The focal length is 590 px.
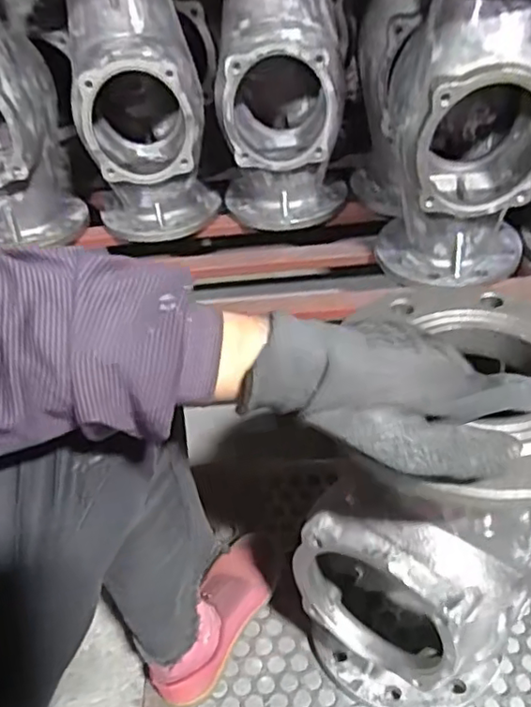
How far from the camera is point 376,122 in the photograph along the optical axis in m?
1.07

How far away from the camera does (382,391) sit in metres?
0.31

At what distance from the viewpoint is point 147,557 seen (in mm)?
445

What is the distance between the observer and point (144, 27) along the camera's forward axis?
1.02 meters

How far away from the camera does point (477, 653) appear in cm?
42.9

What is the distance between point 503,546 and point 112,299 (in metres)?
0.32

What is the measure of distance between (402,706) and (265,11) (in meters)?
0.95

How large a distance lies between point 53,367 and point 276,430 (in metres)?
0.62

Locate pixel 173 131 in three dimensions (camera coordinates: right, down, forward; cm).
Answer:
(-16.2, -34.6, 118.9)

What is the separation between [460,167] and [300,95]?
37.0cm

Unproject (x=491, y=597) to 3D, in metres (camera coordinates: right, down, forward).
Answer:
(0.170, 0.187, 0.413)

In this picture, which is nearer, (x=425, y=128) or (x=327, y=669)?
(x=327, y=669)

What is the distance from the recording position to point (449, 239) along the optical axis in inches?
37.13

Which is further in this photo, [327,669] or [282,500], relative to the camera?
[282,500]

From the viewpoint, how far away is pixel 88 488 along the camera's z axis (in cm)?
37.1

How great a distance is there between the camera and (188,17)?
47.17 inches

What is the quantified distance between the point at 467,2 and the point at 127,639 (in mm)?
805

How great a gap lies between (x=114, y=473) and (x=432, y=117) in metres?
0.62

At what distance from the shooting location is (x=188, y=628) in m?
0.52

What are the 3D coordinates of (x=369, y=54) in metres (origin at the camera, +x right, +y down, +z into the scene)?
(0.153, -0.403, 1.043)
